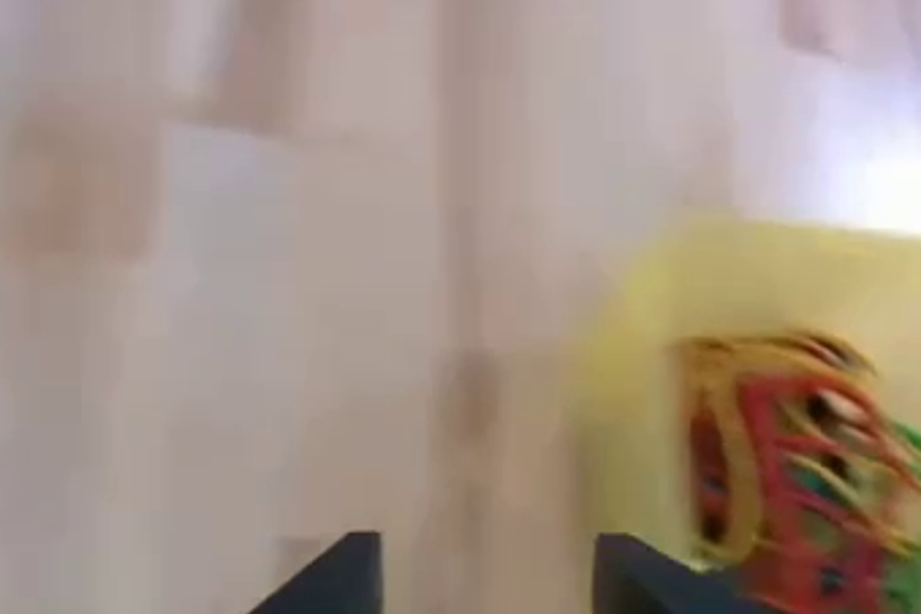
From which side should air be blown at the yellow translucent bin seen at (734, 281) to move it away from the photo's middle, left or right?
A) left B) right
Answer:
A
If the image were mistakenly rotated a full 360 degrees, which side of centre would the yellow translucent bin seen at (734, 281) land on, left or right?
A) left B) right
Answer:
B
